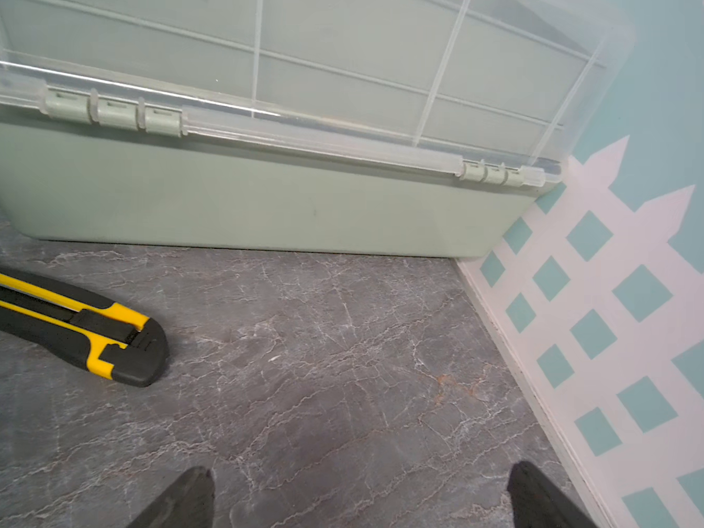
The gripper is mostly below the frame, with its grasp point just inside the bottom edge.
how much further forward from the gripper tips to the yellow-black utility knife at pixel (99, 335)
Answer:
0.10 meters
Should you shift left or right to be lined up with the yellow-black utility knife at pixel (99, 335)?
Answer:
Left
